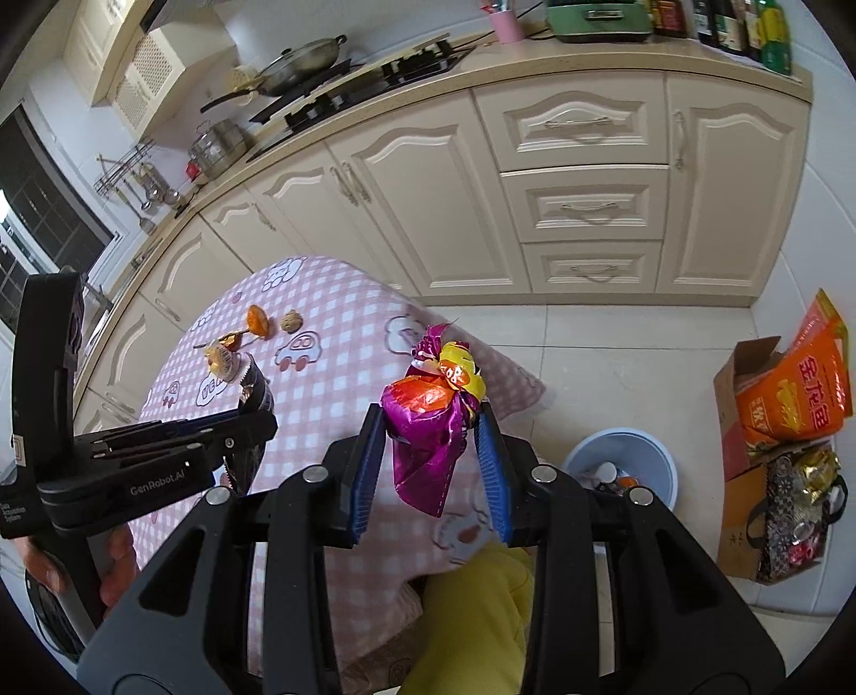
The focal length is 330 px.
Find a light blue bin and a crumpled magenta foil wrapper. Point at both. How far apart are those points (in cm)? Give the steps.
Light blue bin: at (626, 464), depth ≈ 63.0 cm
Crumpled magenta foil wrapper: at (428, 427), depth ≈ 11.0 cm
Difference across the image ≈ 54.4 cm
Depth difference = 63.0 - 11.0 = 52.0 cm
Distance = sqrt(difference across the image^2 + depth difference^2) = sqrt(54.4^2 + 52.0^2) = 75.3 cm
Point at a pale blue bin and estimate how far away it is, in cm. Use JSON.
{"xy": [650, 454], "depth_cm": 52.1}
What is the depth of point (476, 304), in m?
1.18
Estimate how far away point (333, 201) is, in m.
0.91
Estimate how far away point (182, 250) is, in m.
1.05
